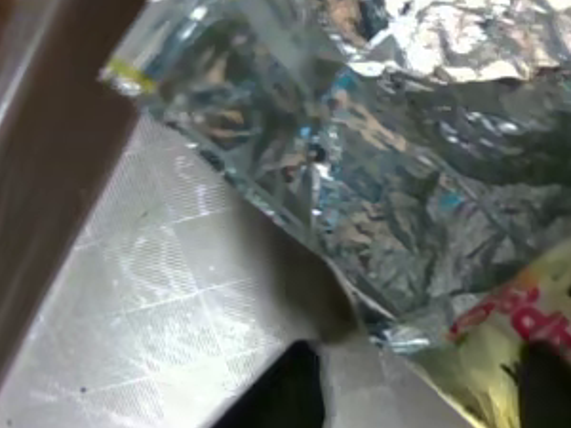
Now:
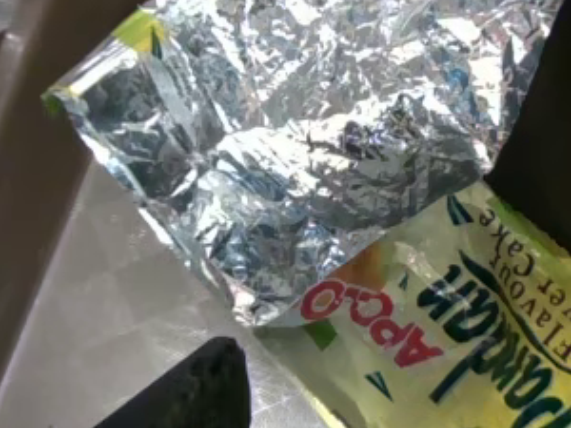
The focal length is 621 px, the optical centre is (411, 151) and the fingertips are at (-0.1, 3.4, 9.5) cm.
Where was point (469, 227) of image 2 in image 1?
out of view
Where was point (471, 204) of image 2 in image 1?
out of view
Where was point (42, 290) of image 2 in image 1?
[83, 236]
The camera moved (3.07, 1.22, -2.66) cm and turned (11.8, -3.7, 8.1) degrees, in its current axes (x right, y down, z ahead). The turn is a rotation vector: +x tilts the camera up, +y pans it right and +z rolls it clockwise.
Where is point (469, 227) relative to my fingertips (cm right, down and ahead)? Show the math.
In image 1: out of view, so can't triangulate
Depth by eye ≈ 10.9 cm
Right of the camera = (x - centre x) * depth / focal length = (469 - 411) * 10.9 / 621 = 1.0 cm
Down from the camera = (y - centre y) * depth / focal length = (227 - 151) * 10.9 / 621 = 1.3 cm
From the fingertips = (right, down, depth) - fingertips = (1.0, 1.3, 10.9) - (-0.1, 3.4, 9.5) = (1.1, -2.1, 1.4) cm
Between the fingers? no
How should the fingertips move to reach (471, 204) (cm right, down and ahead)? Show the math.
In image 1: out of view, so can't triangulate
Depth by eye ≈ 11.0 cm
Right of the camera = (x - centre x) * depth / focal length = (471 - 411) * 11.0 / 621 = 1.1 cm
Down from the camera = (y - centre y) * depth / focal length = (204 - 151) * 11.0 / 621 = 0.9 cm
From the fingertips = (right, down, depth) - fingertips = (1.1, 0.9, 11.0) - (-0.1, 3.4, 9.5) = (1.2, -2.5, 1.5) cm
Between the fingers? no
